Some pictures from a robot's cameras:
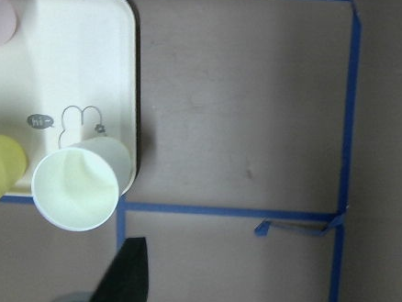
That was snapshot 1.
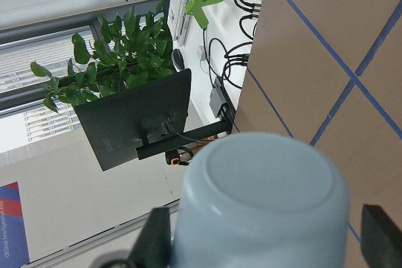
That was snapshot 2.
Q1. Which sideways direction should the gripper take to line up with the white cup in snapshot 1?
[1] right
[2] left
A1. [2]

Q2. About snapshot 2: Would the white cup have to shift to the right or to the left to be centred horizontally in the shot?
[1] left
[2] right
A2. [1]

